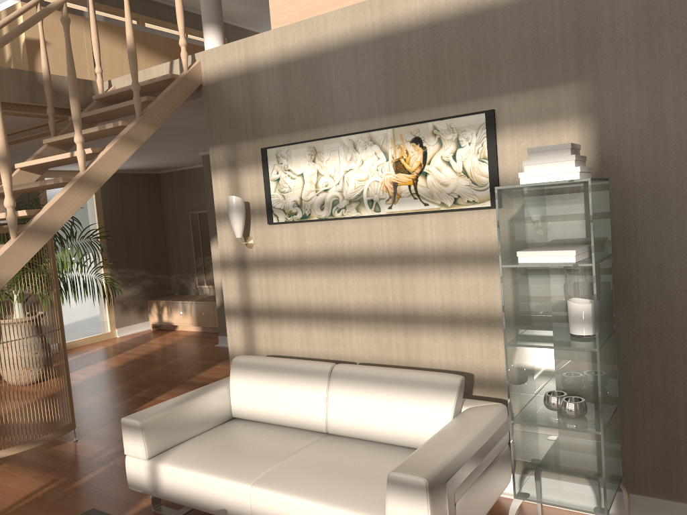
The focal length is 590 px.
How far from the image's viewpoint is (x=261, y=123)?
12.4 ft

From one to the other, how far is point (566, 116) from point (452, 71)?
2.07ft

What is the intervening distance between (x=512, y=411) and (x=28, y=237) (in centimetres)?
248

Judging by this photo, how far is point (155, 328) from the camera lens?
9.01m

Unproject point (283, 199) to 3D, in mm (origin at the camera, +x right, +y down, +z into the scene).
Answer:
(-378, -365, 3744)

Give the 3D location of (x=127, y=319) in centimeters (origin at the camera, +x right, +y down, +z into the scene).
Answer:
(-319, 92, 878)

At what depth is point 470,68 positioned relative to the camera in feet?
9.86

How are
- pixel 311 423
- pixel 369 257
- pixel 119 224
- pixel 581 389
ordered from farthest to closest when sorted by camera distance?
pixel 119 224
pixel 369 257
pixel 311 423
pixel 581 389

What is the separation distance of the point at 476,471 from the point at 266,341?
1.86m

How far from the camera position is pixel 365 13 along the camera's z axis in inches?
130

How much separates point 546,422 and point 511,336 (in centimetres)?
36

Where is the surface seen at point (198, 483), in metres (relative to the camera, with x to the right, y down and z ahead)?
(-0.68, 1.07, 2.81)

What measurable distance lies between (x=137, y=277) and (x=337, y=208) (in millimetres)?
6254

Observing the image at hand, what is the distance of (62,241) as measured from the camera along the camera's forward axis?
632 centimetres

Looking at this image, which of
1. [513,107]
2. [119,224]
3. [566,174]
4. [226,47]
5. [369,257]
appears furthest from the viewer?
[119,224]

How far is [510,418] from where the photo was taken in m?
2.43

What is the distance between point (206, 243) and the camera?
8912 mm

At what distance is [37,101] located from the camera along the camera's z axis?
4177 millimetres

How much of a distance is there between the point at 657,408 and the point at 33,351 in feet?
19.0

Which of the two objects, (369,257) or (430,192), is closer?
(430,192)

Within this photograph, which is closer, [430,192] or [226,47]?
[430,192]

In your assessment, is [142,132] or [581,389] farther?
[142,132]

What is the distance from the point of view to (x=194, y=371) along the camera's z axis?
6.26m
